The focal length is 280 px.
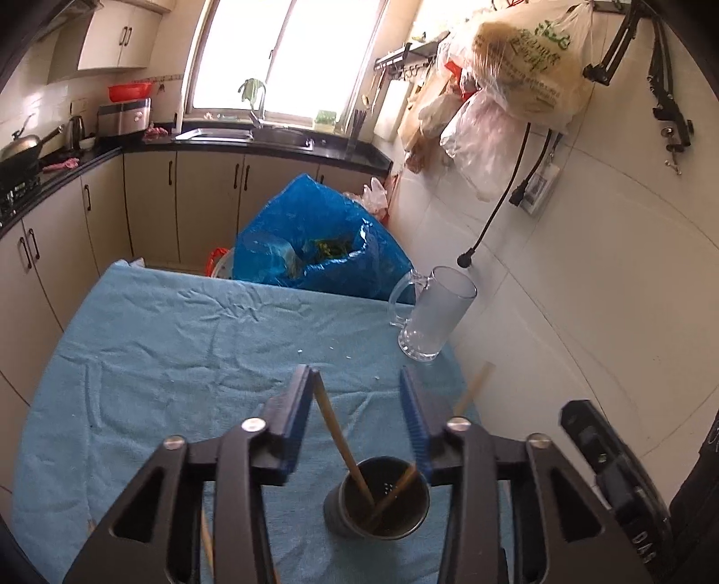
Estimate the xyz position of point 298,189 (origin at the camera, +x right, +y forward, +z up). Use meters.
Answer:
(-0.147, 0.643, 0.278)

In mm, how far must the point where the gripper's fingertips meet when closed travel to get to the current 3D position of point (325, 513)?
223

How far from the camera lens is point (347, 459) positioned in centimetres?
18.9

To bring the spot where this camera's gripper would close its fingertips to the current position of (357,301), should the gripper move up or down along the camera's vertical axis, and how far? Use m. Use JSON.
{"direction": "up", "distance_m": 0.033}

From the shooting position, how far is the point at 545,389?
388 millimetres

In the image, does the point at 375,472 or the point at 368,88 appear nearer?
the point at 375,472

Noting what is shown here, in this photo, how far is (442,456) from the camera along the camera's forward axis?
67 millimetres

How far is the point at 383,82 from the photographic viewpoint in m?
1.222

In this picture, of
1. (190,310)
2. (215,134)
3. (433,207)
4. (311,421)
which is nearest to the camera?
(311,421)

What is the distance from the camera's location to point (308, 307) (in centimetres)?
48.5

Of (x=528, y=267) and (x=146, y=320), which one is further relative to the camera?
(x=528, y=267)

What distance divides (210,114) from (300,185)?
4.828 ft

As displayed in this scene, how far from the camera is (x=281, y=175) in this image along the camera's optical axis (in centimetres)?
120.4

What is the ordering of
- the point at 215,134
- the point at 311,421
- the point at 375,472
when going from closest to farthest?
the point at 375,472, the point at 311,421, the point at 215,134

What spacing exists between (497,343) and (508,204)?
0.307 m

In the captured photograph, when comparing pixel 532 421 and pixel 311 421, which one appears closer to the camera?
pixel 311 421

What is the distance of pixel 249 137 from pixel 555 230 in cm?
144.8

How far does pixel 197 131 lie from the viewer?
119.4 cm

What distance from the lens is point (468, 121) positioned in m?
0.458

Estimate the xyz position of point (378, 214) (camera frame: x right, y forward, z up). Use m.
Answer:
(0.095, 1.185, 0.384)

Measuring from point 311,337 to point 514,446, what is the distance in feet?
1.287

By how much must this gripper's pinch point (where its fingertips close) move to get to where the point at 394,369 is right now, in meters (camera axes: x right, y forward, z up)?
(0.062, 0.305, -0.077)

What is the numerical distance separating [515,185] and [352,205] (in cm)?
42.7

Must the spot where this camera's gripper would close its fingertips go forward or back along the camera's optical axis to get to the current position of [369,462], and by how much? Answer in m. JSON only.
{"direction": "forward", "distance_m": 0.083}

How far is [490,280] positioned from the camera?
57.0cm

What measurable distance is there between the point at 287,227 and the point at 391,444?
1.849 feet

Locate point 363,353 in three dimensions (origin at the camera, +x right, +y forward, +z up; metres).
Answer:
(0.011, 0.443, -0.086)
